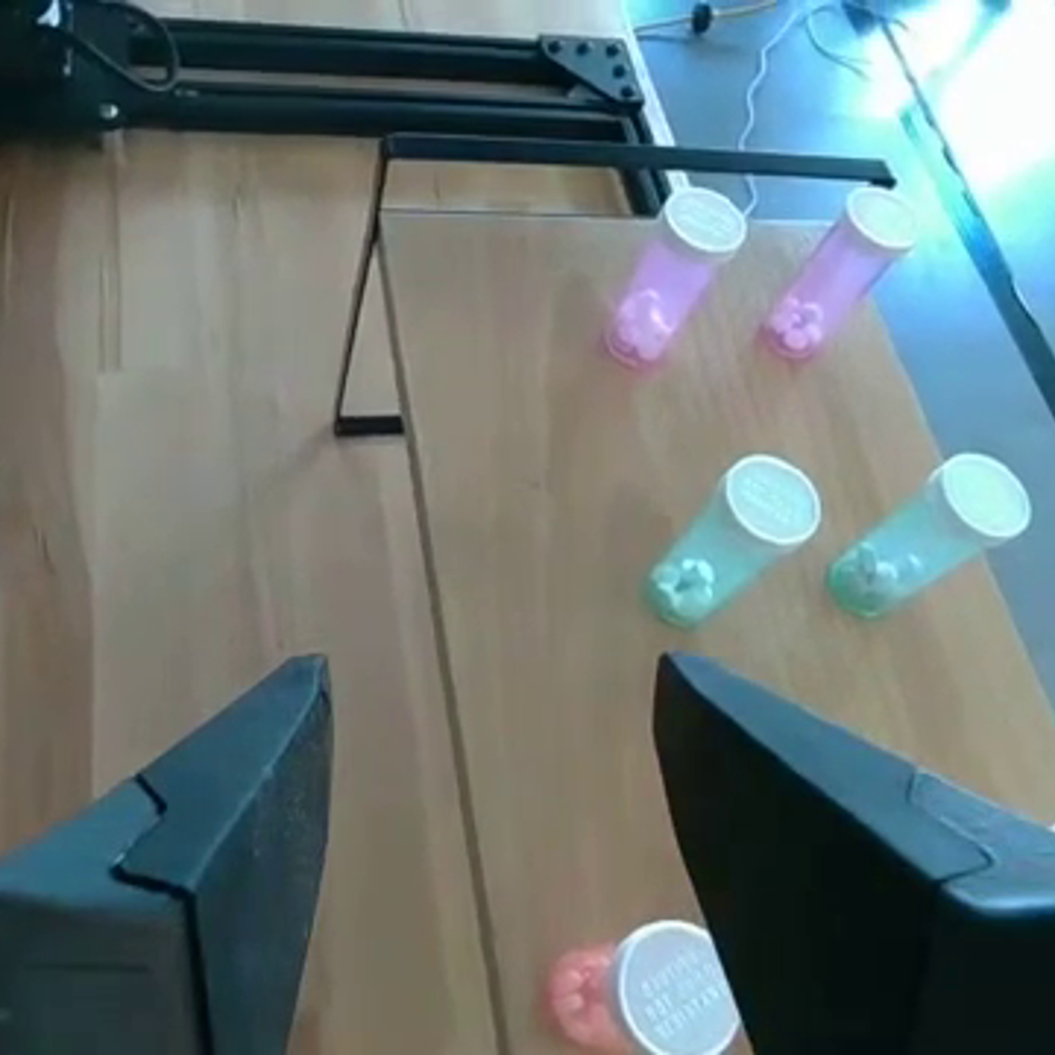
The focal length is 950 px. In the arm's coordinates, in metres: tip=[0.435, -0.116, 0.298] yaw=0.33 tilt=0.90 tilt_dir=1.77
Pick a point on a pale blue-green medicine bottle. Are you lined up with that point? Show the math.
Pale blue-green medicine bottle: pixel (965, 514)
Going straight down, the gripper lands at: (315, 963)
Gap right in the picture ≈ 0.153 m
Gap up in the picture ≈ 0.094 m
Picture right, in the arm's axes = (cos(yaw), sin(yaw)) = (cos(0.33), sin(0.33)) = (0.946, 0.324)
Picture up, in the arm's axes = (-sin(yaw), cos(yaw)) = (-0.324, 0.946)
Move = gap right × picture right + gap up × picture up = 0.153 × (0.946, 0.324) + 0.094 × (-0.324, 0.946) = (0.114, 0.138) m
Target = tip + move = (0.435, -0.116) + (0.114, 0.138) = (0.549, 0.022) m
Distance to move = √(0.114² + 0.138²) = 0.179 m
Lined up (within 0.02 m)? 0.179 ≥ 0.02, so no
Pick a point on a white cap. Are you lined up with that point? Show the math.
White cap: pixel (769, 493)
Going straight down, the gripper lands at: (315, 963)
Gap right in the picture ≈ 0.096 m
Gap up in the picture ≈ 0.094 m
Picture right, in the arm's axes = (cos(yaw), sin(yaw)) = (cos(0.33), sin(0.33)) = (0.946, 0.324)
Picture up, in the arm's axes = (-sin(yaw), cos(yaw)) = (-0.324, 0.946)
Move = gap right × picture right + gap up × picture up = 0.096 × (0.946, 0.324) + 0.094 × (-0.324, 0.946) = (0.060, 0.120) m
Target = tip + move = (0.435, -0.116) + (0.060, 0.120) = (0.495, 0.004) m
Distance to move = √(0.060² + 0.120²) = 0.134 m
Lined up (within 0.02 m)? 0.134 ≥ 0.02, so no
